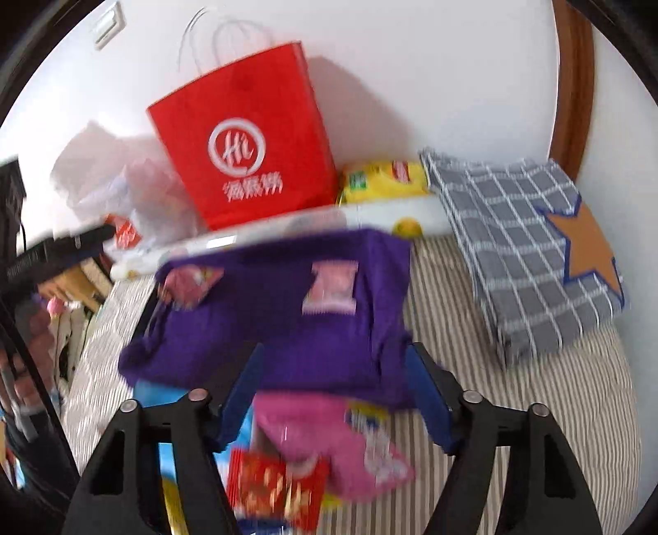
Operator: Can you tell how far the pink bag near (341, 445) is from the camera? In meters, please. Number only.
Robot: 0.135
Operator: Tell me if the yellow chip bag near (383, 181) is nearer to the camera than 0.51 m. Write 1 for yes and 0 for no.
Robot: 1
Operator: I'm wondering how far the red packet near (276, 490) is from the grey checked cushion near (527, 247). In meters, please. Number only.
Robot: 0.339
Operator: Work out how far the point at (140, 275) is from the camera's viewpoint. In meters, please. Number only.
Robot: 0.381
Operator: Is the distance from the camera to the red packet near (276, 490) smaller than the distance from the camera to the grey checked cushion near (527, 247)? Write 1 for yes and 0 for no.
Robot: 1
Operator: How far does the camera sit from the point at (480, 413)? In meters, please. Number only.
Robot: 0.062
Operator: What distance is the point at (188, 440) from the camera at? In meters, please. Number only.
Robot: 0.050
